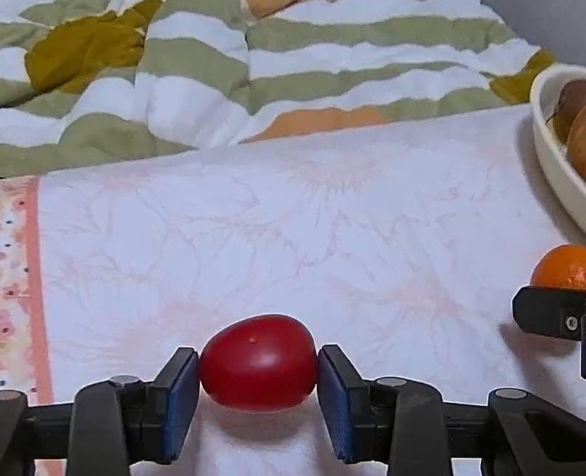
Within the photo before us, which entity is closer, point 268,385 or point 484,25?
point 268,385

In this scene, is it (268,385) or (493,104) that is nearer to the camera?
(268,385)

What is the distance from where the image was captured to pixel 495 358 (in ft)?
0.711

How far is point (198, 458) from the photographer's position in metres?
0.171

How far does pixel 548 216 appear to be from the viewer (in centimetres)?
28.0

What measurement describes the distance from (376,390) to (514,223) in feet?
0.624

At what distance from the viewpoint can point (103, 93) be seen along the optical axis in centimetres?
49.7

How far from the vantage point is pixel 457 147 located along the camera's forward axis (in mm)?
303

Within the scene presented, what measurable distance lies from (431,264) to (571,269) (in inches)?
2.53

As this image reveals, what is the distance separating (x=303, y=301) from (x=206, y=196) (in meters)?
0.068

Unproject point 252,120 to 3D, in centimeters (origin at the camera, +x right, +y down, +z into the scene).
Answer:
(-4.2, -12.4, 57.1)

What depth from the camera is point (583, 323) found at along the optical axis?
5.76 inches

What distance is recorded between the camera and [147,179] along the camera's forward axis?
0.247 meters

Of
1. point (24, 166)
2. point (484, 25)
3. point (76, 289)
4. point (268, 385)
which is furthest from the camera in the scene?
point (484, 25)

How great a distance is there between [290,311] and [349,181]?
0.274 feet

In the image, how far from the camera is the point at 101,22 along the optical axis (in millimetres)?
616

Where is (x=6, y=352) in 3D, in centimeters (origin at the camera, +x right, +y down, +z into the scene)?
(-10.6, 4.3, 17.9)
